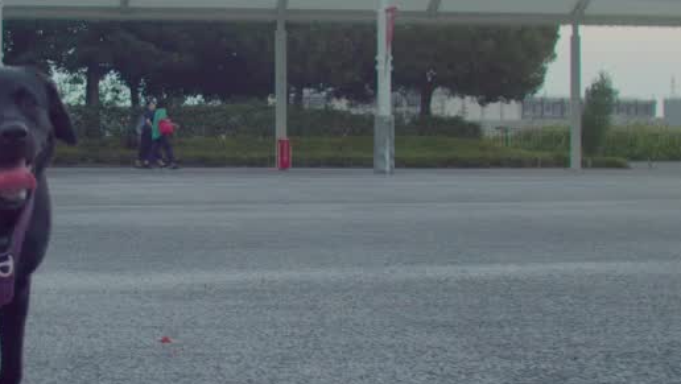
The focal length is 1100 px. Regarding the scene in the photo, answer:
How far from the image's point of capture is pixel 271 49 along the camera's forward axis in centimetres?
3731

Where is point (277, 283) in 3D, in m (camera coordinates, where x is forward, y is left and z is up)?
(5.75, 0.33, -0.47)

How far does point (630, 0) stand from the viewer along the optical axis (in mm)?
24371

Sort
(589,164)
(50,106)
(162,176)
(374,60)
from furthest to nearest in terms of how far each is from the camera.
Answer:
(374,60), (589,164), (162,176), (50,106)

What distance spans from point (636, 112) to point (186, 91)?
4221cm

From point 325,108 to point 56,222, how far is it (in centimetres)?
2459

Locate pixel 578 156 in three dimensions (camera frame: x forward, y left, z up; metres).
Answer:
(27.60, -5.51, 0.86)

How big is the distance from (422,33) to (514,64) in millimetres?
3953

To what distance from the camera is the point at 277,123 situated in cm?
2559

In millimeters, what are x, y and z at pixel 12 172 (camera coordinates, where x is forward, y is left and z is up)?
(2198, 671, 41)

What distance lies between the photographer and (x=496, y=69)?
40.7 meters

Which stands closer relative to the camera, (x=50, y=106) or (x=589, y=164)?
(x=50, y=106)

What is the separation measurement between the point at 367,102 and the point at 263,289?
3730cm

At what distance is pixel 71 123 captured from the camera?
2.79 meters

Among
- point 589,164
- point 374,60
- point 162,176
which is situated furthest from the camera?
point 374,60

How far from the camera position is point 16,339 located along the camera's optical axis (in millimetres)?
2523

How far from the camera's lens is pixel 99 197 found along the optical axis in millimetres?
13307

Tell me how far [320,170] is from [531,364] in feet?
67.2

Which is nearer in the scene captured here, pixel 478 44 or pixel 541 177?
pixel 541 177

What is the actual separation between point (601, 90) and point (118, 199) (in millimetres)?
22616

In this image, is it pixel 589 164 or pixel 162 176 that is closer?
pixel 162 176

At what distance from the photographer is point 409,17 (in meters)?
24.9

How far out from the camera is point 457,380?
345 cm
